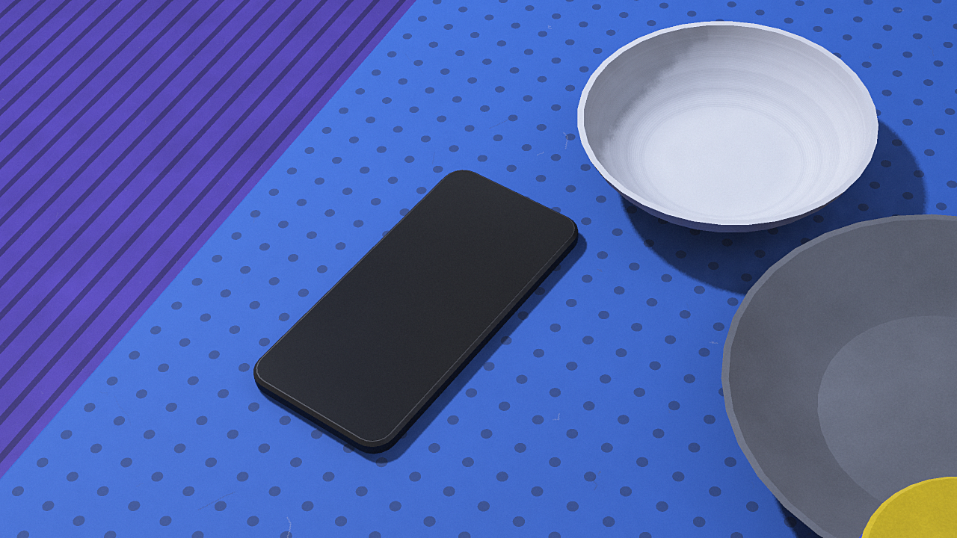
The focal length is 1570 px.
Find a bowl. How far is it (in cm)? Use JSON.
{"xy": [727, 125], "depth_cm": 76.3}
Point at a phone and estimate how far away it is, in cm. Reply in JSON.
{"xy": [415, 310], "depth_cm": 69.0}
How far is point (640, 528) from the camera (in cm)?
61.9
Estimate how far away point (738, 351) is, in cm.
64.7
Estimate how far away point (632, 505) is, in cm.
62.7
